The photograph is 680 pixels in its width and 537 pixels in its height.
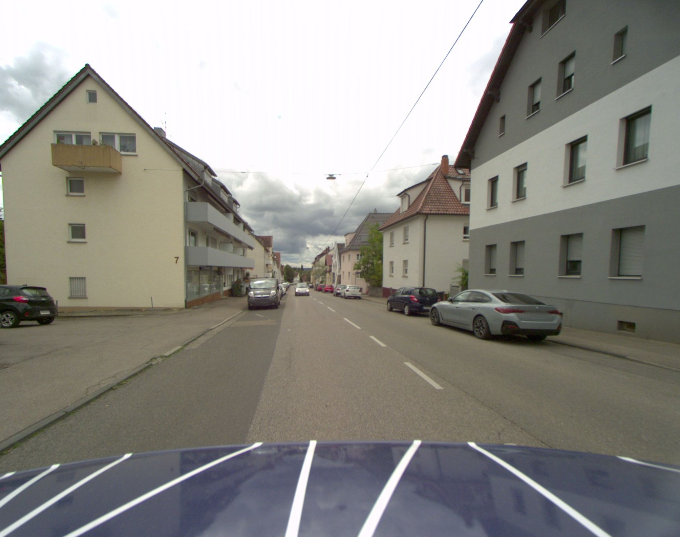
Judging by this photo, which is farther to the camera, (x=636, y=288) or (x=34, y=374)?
(x=636, y=288)

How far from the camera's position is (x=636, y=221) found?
31.4 ft

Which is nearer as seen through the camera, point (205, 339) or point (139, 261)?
point (205, 339)

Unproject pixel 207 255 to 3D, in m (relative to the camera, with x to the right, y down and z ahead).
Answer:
(-8.22, -0.77, 18.36)

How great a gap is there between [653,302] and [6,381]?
14708 mm

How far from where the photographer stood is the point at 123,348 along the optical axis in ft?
23.7

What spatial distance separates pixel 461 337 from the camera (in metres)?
10.1

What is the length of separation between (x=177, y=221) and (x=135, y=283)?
4785 millimetres

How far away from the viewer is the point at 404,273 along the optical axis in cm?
2809

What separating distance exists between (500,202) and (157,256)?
61.1ft

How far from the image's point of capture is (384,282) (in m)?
33.9

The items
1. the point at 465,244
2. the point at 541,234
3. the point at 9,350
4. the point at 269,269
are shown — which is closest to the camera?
the point at 9,350

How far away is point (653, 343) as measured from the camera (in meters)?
8.96

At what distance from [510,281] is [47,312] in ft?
61.2

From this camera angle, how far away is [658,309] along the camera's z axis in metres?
8.88

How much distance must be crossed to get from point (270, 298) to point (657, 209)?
15.9m

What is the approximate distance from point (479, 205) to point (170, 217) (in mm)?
17293

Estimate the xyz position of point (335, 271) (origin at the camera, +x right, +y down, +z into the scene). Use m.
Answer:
(-1.49, 0.75, 70.54)

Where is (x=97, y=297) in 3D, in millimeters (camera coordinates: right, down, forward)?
(-14550, 1726, 17076)

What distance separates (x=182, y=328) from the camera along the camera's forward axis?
35.2 ft

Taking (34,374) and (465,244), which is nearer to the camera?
(34,374)

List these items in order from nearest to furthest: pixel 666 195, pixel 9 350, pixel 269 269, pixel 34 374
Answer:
pixel 34 374 → pixel 9 350 → pixel 666 195 → pixel 269 269

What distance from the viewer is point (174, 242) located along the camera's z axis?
17813 mm
